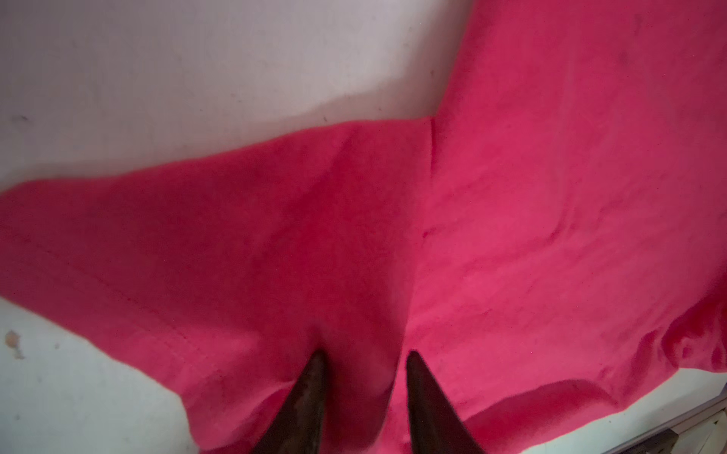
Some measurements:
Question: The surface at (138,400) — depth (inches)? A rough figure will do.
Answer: Approximately 4 in.

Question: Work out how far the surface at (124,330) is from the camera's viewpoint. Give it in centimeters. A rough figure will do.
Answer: It's roughly 9 cm from the lens.

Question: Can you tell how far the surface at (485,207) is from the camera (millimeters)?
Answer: Depth: 113 mm.

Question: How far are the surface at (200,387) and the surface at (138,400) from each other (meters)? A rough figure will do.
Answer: Close to 0.03 m.

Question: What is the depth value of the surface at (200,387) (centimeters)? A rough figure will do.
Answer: 11 cm, roughly.

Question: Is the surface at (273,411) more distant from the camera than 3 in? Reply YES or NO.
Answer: YES

